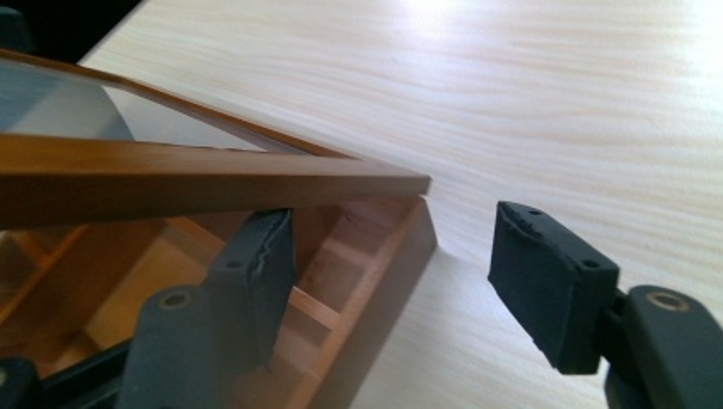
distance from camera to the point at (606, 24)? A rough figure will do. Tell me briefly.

Its depth is about 25 centimetres.

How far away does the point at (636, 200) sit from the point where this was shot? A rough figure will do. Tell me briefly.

19 centimetres or so.

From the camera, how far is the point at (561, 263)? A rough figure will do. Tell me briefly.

Somewhere near 7 centimetres.

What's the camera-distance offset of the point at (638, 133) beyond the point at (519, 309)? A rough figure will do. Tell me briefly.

That's about 12 centimetres.

